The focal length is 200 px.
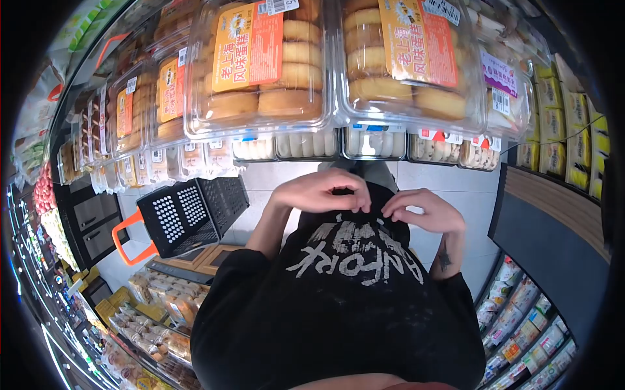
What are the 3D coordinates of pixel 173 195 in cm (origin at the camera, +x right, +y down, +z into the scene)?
(-86.9, -5.4, 104.3)

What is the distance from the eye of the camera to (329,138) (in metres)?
0.432

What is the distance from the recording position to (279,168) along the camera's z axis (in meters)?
1.219

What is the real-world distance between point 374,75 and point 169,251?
1.226m

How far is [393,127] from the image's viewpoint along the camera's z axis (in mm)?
392

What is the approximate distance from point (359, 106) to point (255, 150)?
1.477 ft

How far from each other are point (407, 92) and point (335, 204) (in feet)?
0.530

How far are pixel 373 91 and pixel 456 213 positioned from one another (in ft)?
0.826

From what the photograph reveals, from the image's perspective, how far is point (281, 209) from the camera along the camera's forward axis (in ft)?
0.978

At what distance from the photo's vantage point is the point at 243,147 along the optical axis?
0.545 m

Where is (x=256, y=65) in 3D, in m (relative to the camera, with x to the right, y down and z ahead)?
(-0.048, -0.121, 0.139)

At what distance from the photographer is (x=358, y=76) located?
141mm

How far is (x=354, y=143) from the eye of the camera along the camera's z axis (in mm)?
426

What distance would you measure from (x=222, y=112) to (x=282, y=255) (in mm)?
224

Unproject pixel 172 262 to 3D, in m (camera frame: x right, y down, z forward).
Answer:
(-0.965, 0.407, 1.098)

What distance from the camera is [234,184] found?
1.177 meters

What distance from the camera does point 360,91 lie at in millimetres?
144
